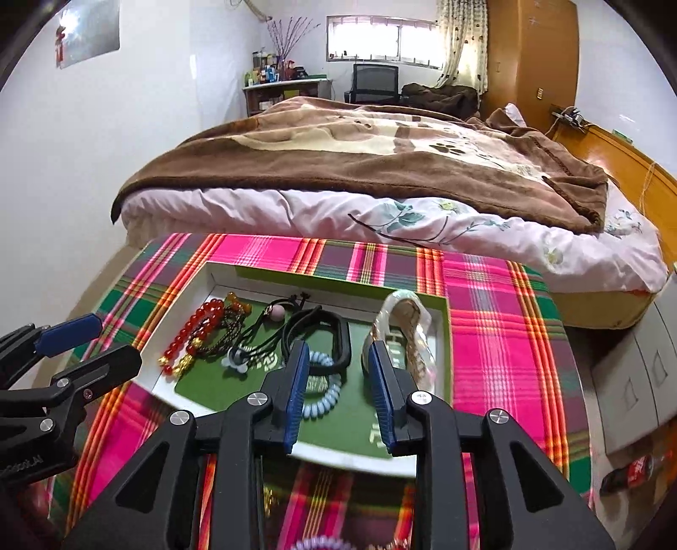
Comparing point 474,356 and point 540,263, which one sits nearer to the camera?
point 474,356

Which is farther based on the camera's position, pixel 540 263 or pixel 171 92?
pixel 171 92

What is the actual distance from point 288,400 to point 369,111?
5.603 ft

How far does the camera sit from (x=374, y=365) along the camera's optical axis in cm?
10.0

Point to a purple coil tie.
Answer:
[317,544]

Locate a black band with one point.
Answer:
(339, 339)

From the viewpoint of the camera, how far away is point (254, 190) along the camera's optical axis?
530 mm

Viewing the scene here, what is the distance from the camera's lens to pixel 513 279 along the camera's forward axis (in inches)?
10.70

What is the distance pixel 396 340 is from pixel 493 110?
7.786 feet

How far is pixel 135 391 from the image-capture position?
17.5cm

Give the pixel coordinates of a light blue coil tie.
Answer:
(329, 395)

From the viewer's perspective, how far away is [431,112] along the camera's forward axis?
1.36 meters

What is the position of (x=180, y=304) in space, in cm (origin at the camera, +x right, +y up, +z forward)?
(-14.9, -2.0, 21.7)

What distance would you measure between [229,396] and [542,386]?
0.28 meters

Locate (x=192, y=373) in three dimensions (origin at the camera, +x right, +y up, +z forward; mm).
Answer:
(-127, -79, 195)

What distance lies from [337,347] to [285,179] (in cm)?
45.6

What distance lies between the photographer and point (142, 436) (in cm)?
14.7

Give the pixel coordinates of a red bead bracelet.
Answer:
(195, 330)

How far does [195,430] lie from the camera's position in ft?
0.21

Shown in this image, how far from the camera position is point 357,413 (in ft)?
0.58

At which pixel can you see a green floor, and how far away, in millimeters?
(339,419), 174 millimeters

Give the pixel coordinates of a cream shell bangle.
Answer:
(406, 330)

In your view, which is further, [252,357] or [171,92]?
[171,92]
